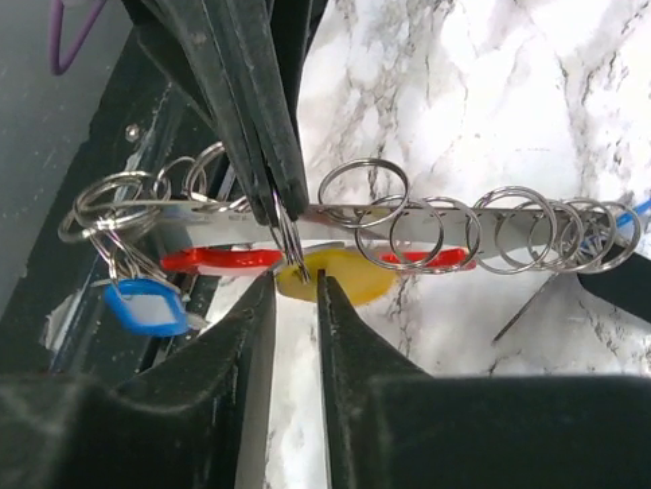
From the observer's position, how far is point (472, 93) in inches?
10.30

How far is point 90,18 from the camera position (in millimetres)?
405

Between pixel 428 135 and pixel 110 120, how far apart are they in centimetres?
22.5

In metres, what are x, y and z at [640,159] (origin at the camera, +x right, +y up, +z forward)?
(0.133, 0.036, 0.222)

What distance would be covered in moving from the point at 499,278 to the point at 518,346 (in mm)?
30

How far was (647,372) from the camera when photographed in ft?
0.655

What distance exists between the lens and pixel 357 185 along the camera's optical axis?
0.272 m

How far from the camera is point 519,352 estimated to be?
219mm

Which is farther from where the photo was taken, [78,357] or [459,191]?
[78,357]

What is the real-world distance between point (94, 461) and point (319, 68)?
290 millimetres

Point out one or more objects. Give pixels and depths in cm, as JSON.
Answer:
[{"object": "metal bar", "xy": [423, 217], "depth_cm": 15.1}, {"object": "black fob", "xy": [644, 290], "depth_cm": 19.9}]

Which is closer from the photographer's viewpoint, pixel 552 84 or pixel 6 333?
pixel 552 84

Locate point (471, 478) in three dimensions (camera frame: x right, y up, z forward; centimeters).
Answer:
(0.8, -1.4, 3.1)

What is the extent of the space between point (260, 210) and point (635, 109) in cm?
19.7

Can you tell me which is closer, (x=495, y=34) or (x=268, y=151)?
(x=268, y=151)

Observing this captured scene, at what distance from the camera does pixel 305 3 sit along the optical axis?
0.462ft

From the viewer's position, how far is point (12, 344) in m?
0.333

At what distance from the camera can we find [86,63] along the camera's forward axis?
393 mm
